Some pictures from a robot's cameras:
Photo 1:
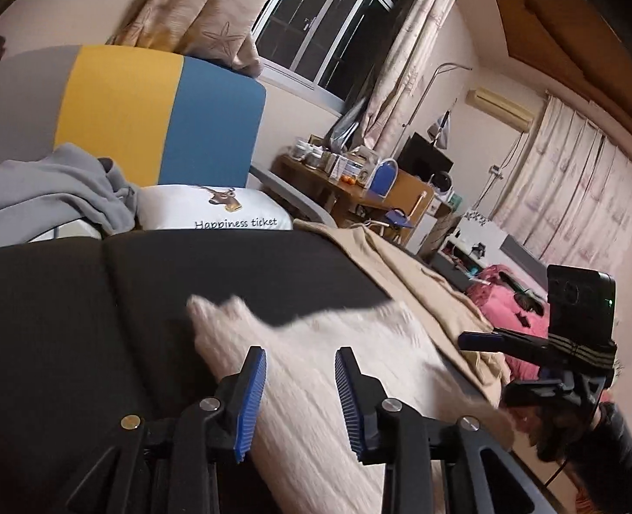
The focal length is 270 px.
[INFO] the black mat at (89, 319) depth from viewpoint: 19.2 centimetres
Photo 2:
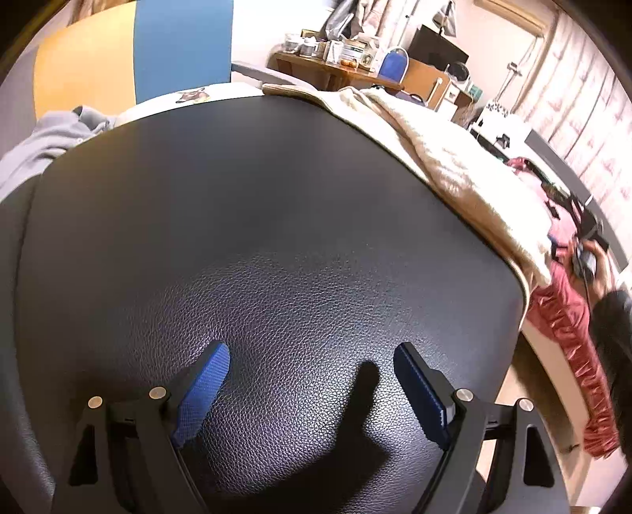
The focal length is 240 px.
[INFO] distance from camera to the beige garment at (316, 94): 36.9 centimetres
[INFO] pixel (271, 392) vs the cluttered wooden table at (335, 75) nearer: pixel (271, 392)
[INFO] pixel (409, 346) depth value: 10.3 centimetres
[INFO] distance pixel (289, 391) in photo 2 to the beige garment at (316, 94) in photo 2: 47.0 centimetres
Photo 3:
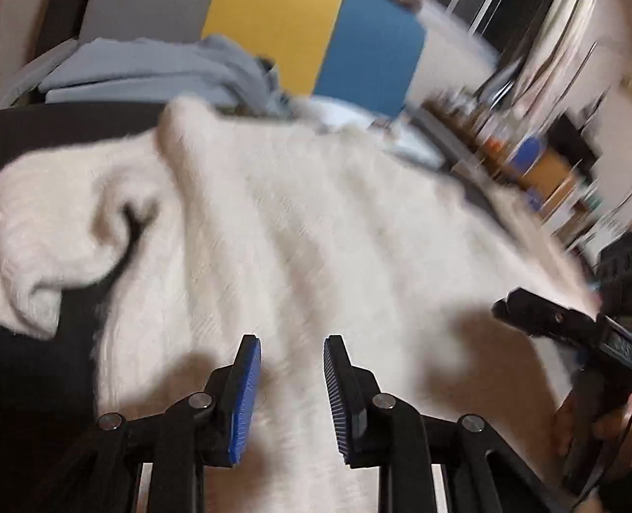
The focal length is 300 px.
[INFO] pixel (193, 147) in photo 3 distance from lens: 23.1 centimetres
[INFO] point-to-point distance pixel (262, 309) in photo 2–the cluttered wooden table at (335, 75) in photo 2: 115.8 centimetres
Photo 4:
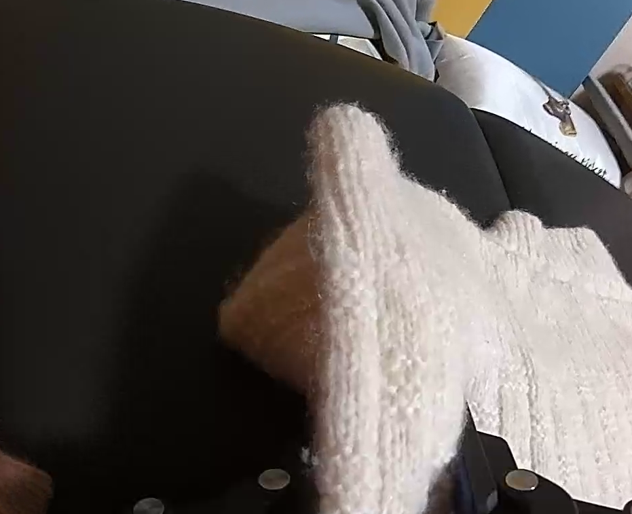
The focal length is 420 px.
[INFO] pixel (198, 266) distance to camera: 18.4 centimetres
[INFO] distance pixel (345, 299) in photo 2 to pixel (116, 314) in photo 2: 14.2 centimetres
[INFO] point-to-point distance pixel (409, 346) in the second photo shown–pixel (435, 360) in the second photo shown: 5.8 centimetres
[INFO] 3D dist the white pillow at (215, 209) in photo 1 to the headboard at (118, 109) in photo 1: 46.5 centimetres
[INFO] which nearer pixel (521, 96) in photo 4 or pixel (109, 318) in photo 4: pixel (109, 318) in photo 4
